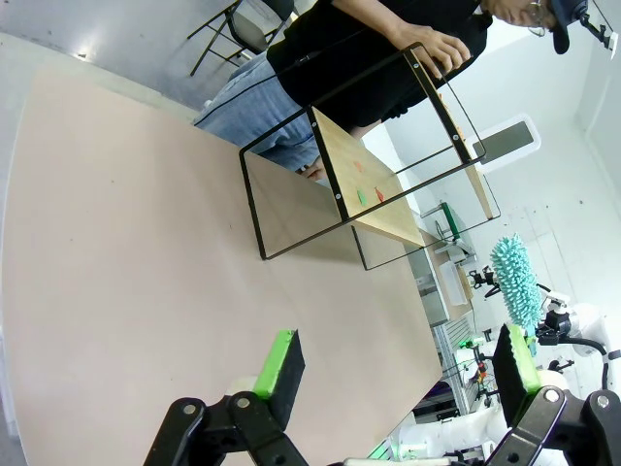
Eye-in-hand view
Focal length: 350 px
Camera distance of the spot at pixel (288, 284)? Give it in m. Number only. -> 0.596
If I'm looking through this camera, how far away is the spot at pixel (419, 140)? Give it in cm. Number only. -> 268.4
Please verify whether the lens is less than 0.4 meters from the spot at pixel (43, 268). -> yes
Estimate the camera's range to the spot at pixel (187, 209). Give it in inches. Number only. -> 18.1
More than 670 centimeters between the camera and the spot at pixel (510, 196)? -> no
